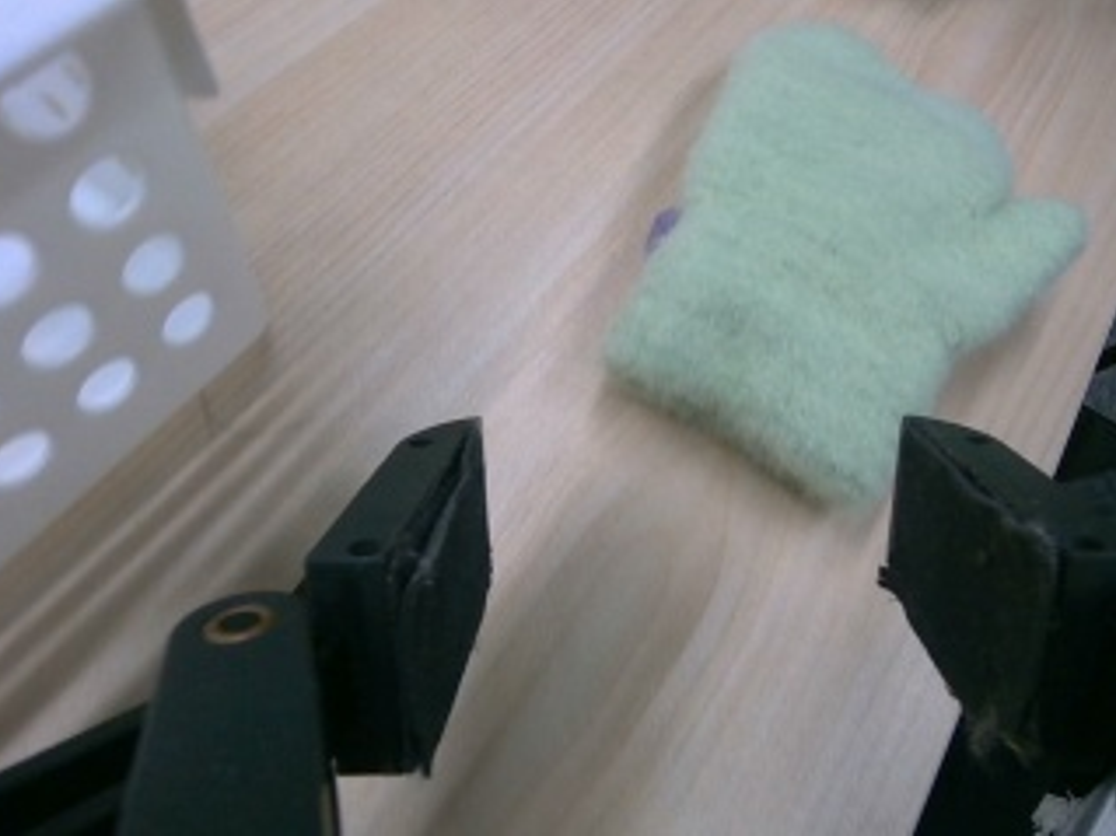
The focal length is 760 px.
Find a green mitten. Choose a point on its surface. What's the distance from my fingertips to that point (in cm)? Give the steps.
Where the fingertips would meet: at (698, 467), depth ≈ 11.4 cm
Green mitten: at (858, 257), depth ≈ 14.8 cm
Ahead = object depth - fingertip depth = 14.8 - 11.4 = 3.4 cm
Right of the fingertips ≈ 3.4 cm
Down from the fingertips ≈ -3.9 cm
Total distance = sqrt(ahead^2 + right^2 + down^2) = sqrt(3.4^2 + 3.4^2 + (-3.9)^2) = 6.2 cm
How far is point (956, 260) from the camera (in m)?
0.151
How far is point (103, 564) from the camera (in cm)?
12.2
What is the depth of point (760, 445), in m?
0.143
